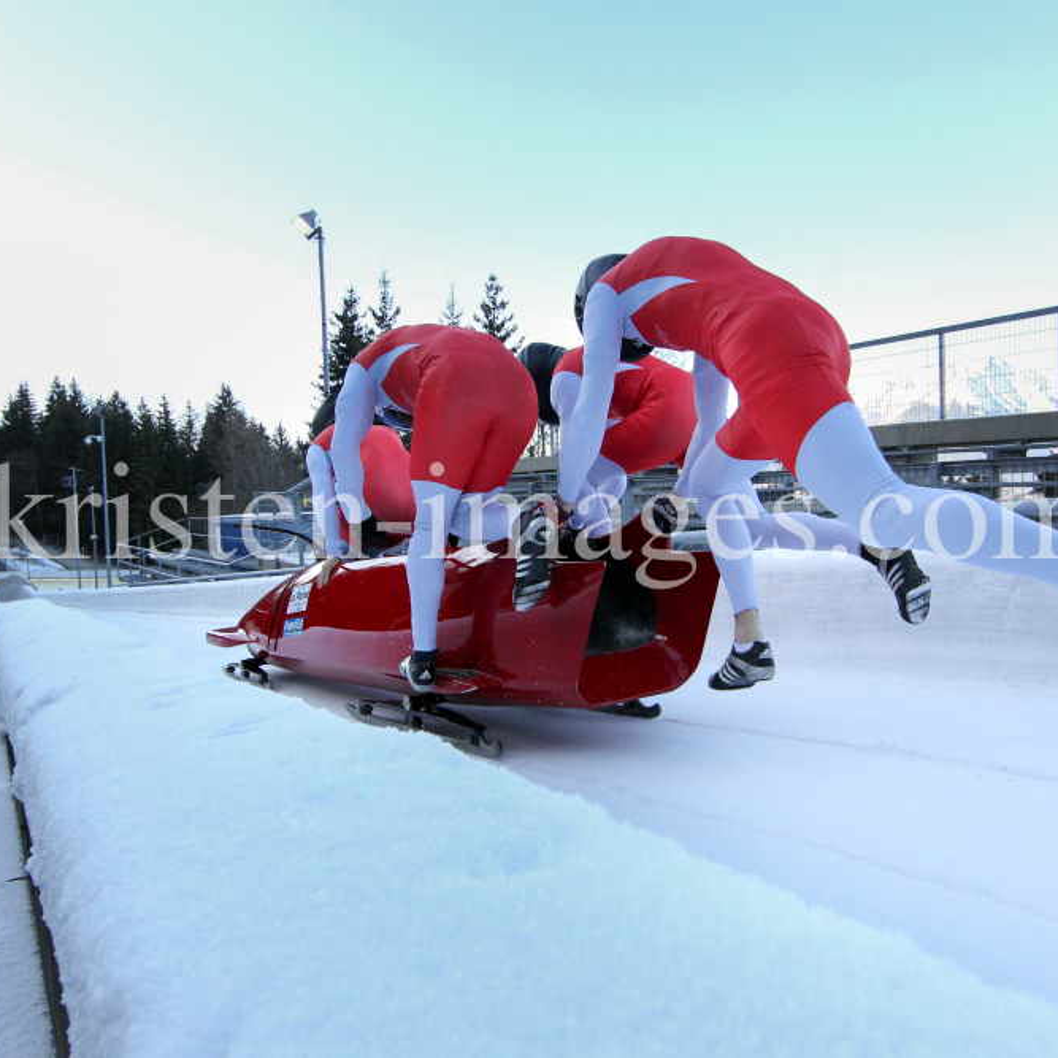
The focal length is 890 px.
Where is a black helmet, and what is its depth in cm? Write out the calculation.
Pixel: (582, 299)
Opposite edges: (589, 262), (633, 362)
Span in the image = sqrt((633 - 589)^2 + (362 - 262)^2) = 109 px
Actual span: about 29.9 cm
Distance = focal length * actual span / span in the image = 890 * 29.9 / 109 = 244.1 cm
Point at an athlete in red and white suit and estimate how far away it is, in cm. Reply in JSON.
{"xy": [831, 448], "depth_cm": 156.9}
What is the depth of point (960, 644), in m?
2.614
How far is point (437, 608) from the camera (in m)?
2.451
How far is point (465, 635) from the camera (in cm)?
240.7
